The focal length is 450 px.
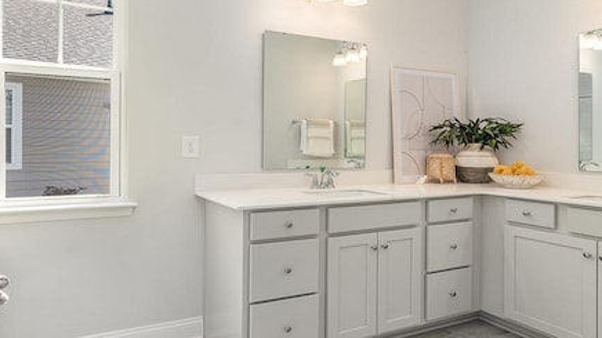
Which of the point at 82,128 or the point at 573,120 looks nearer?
the point at 82,128

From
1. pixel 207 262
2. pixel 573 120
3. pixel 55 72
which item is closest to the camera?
pixel 55 72

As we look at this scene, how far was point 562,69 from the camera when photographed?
10.1ft

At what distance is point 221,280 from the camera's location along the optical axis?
2.36 meters

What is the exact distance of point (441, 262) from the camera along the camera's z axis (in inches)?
110

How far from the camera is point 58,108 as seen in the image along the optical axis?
7.21 feet

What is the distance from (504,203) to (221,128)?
178 centimetres

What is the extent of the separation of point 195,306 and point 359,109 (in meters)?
1.66

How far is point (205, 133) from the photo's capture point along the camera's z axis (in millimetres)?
2562

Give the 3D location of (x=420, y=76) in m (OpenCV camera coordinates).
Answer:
(0.89, -0.70, 3.42)

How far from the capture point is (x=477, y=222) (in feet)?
9.73

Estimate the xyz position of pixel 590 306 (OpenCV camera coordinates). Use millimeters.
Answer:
(1464, 697, 2430)

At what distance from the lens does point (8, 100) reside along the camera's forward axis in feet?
6.83

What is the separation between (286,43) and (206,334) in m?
1.79

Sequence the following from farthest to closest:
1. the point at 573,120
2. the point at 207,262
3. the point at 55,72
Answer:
the point at 573,120
the point at 207,262
the point at 55,72

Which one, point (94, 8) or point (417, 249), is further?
point (417, 249)

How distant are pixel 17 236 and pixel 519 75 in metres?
3.34

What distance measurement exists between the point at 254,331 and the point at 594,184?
2.27 metres

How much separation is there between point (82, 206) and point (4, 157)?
0.43 meters

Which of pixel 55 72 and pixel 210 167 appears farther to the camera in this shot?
pixel 210 167

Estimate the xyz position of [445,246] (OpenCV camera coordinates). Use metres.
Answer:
(0.86, 0.46, 2.80)

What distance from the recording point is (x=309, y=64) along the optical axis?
9.46 ft

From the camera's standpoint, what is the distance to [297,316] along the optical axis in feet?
7.43
